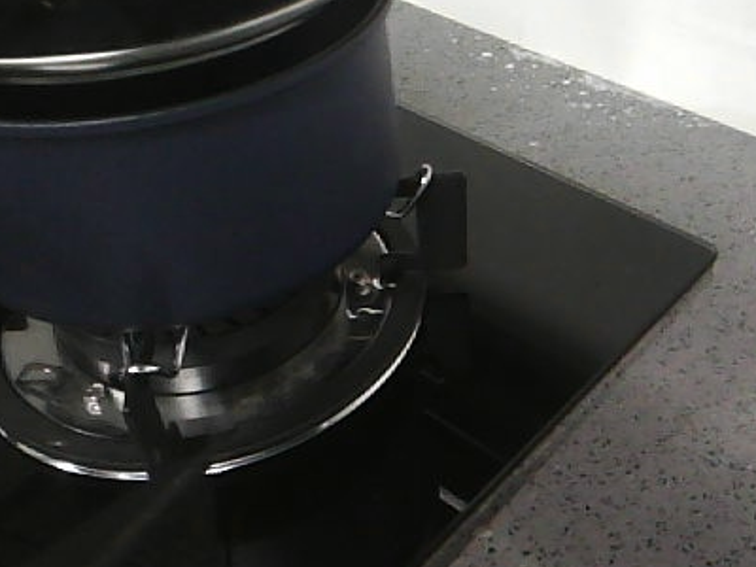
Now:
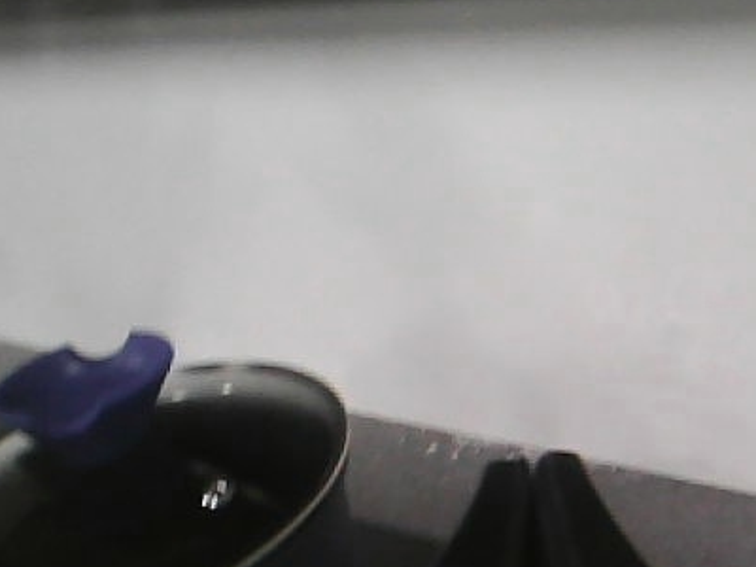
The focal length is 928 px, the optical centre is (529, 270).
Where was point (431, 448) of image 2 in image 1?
[486, 54]
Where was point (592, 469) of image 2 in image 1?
[655, 110]
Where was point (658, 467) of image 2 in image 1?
[731, 119]
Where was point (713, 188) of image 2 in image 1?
out of view
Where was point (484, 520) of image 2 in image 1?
on the gripper
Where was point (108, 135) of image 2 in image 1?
out of view
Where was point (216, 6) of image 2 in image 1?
out of view
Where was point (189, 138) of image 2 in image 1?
out of view
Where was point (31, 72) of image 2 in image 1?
out of view
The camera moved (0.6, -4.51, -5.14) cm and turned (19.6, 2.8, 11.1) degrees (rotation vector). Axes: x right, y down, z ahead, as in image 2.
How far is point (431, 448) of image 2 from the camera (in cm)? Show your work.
In image 1: (486, 54)
Lens distortion: small
Corrected for the turn = (486, 54) rotated by (-19.6, -2.8, -11.1) degrees = (432, 390)
Parallax in y = 390 - 448 = -58 px
Pixels from centre = 390 - 270 = 120 px
Depth = (focal length * move down - pixels from centre * move ahead) / parallax = (928 * (-4.51) - 120 * (-5.14)) / (-58) = (-4185.28 - (-616.8)) / (-58) = -3568.48 / (-58) = 61.5 cm
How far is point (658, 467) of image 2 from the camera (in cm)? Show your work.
In image 1: (731, 119)
Lens distortion: small
Corrected for the turn = (731, 119) rotated by (-19.6, -2.8, -11.1) degrees = (682, 406)
Parallax in y = 406 - 467 = -61 px
Pixels from centre = 406 - 270 = 136 px
Depth = (focal length * move down - pixels from centre * move ahead) / parallax = (928 * (-4.51) - 136 * (-5.14)) / (-61) = (-4185.28 - (-699.04)) / (-61) = -3486.24 / (-61) = 57.2 cm
